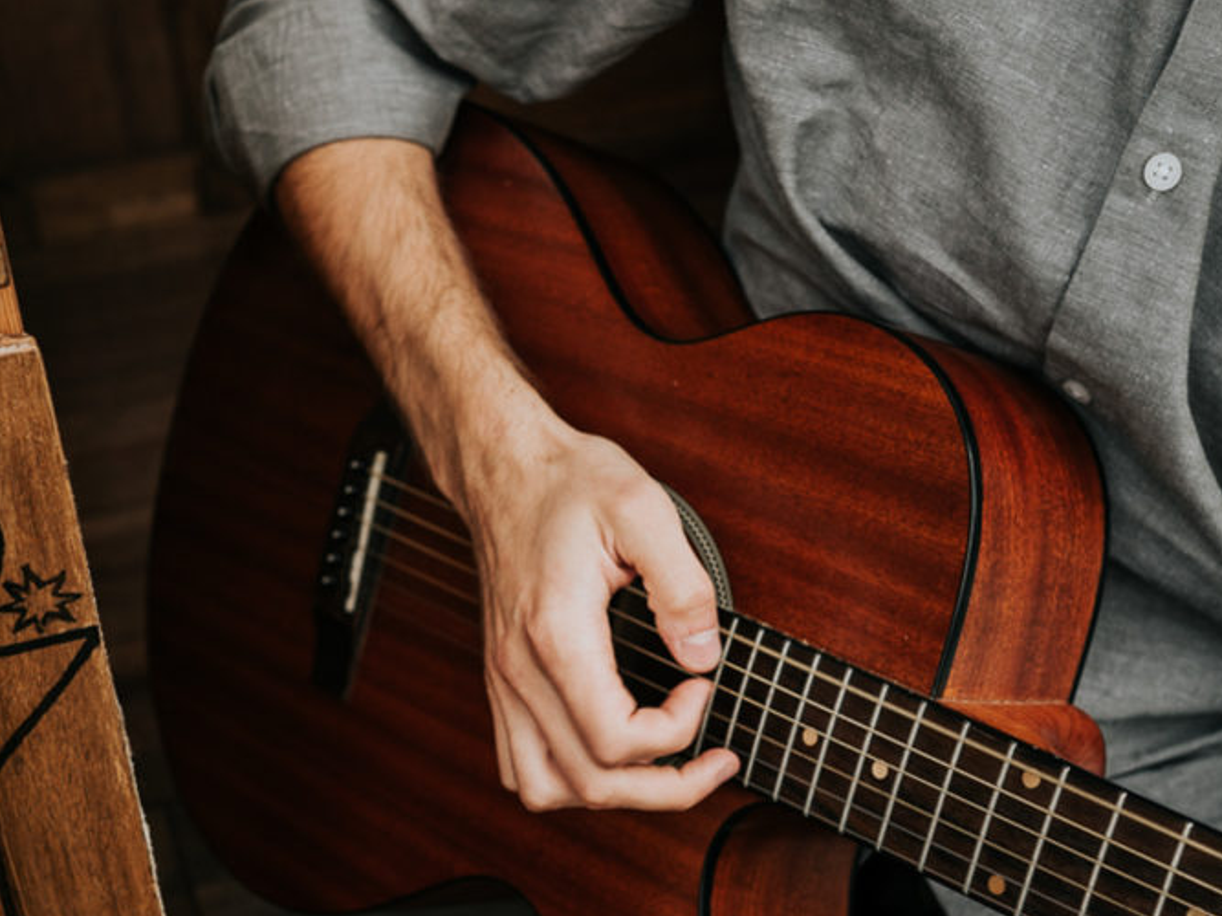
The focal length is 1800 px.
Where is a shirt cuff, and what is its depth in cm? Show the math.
Pixel: (323, 85)
Edge pixels: (209, 98), (471, 79)
Size in pixels = √((471 − 209)² + (98 − 79)²) = 263 px
Actual size ≈ 12.0 cm
Distance = focal length × actual size ÷ size in pixels = 1800 × 12.0 ÷ 263 = 82.1 cm
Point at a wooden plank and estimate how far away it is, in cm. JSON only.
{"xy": [65, 796], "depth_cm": 67.8}
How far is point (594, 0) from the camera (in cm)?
81.4
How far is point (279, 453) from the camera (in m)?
0.898
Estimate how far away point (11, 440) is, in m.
0.609
